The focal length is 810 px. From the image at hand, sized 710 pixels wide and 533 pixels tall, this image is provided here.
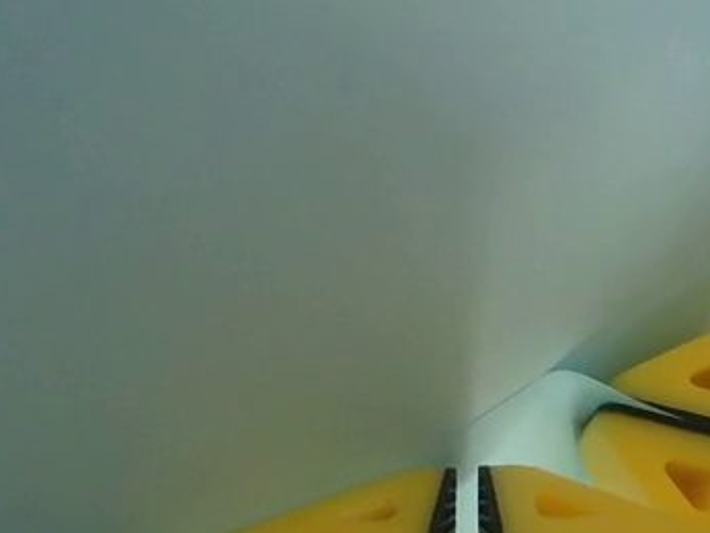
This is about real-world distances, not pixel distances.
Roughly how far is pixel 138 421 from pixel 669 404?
6.3 centimetres

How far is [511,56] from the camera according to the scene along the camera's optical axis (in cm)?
6.5

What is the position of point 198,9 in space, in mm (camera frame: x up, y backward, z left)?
(15, -48, 9)

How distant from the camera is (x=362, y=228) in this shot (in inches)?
2.61

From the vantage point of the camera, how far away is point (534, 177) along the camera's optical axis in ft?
0.248

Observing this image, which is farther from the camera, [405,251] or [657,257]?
[657,257]

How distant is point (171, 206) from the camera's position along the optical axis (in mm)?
55

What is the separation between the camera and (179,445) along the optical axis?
6.7 cm

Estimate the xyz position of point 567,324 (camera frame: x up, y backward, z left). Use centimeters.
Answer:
(-0.7, -9.4, -2.5)

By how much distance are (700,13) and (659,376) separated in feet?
0.149

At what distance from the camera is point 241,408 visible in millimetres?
69

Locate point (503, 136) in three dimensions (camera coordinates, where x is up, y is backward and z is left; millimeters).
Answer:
(12, -70, -13)

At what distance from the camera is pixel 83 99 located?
0.155 feet

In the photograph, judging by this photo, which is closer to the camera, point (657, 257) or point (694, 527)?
point (694, 527)

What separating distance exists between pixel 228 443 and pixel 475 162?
0.104ft

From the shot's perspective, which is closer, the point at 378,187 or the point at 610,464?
the point at 378,187

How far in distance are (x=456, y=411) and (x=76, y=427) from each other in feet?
0.139

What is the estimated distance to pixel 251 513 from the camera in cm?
7.7

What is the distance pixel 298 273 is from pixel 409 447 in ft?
0.103

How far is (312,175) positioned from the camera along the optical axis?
0.060 meters
